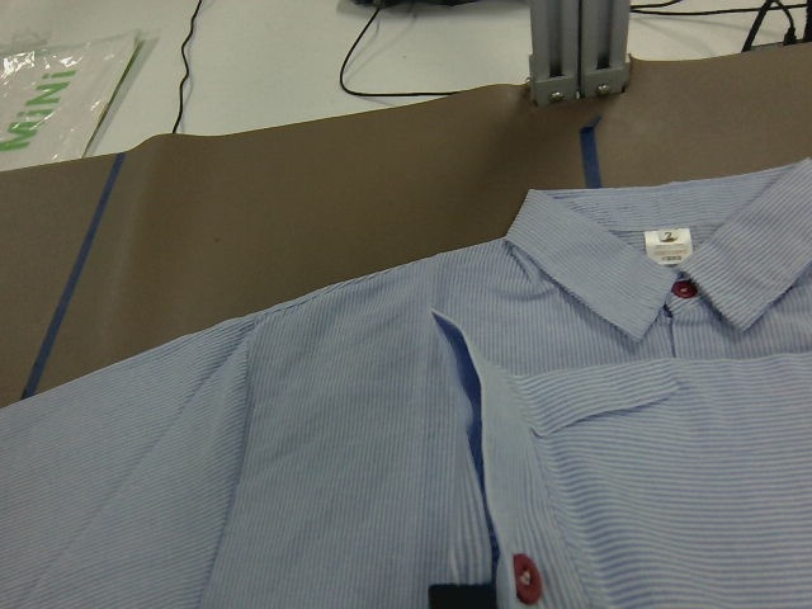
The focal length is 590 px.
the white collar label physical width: 27mm
